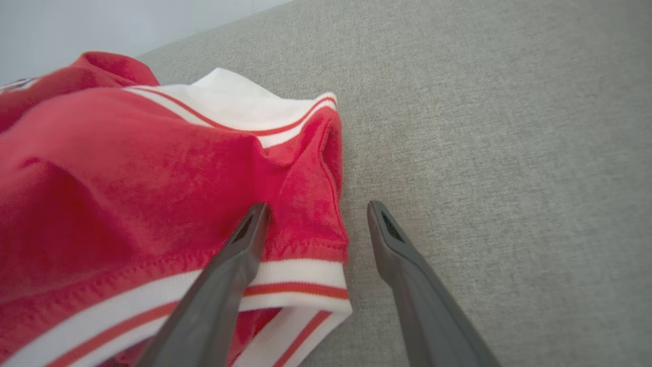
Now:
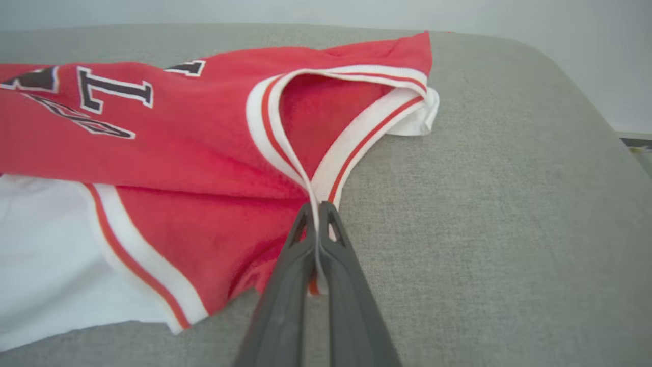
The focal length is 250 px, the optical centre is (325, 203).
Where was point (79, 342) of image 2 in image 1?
out of view
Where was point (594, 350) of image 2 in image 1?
out of view
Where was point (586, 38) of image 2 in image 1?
out of view
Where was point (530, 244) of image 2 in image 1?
out of view
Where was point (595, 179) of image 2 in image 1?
out of view
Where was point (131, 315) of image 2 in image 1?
out of view
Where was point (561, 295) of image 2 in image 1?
out of view
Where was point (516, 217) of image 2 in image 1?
out of view
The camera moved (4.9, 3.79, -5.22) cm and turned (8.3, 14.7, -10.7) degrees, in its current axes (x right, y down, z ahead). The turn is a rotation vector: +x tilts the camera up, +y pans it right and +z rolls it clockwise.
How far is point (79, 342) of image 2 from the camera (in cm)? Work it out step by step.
In image 1: out of view, so can't triangulate
Depth by eye ≈ 12.1 cm
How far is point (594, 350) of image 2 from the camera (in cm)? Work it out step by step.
In image 1: out of view, so can't triangulate
Depth by eye ≈ 13.0 cm
